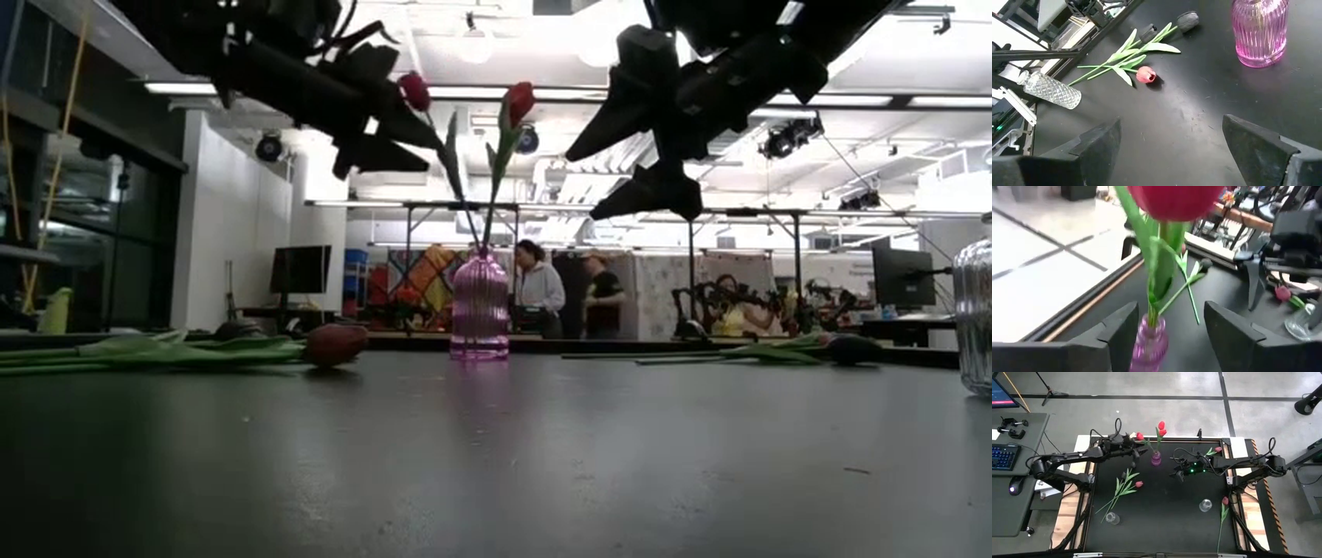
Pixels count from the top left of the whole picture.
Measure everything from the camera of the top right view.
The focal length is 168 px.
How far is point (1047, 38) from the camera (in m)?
3.077
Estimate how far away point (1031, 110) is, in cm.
54.3
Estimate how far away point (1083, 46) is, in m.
0.546
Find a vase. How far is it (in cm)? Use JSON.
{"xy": [1260, 31], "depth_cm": 20.0}
